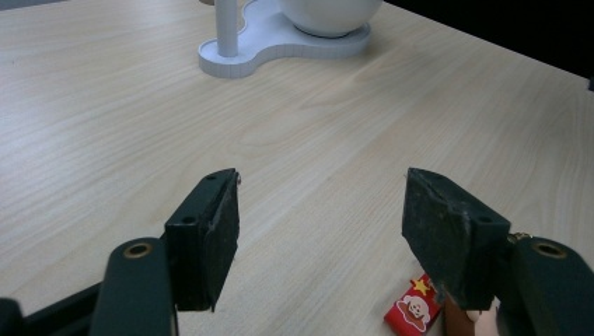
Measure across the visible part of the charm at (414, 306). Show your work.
Physical span: about 1.8 cm
Edges: (402, 297), (433, 320)
Span in pixels = sqrt((433 - 402)^2 + (320 - 297)^2) = 39 px
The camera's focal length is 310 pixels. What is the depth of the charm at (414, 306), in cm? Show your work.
Distance = focal length * physical span / span in pixels = 310 * 1.8 / 39 = 14.3 cm
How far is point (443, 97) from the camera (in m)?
0.326
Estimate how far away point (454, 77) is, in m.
0.362
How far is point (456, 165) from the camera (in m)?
0.250
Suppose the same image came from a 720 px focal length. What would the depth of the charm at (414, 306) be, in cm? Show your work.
Distance = focal length * physical span / span in pixels = 720 * 1.8 / 39 = 33.2 cm
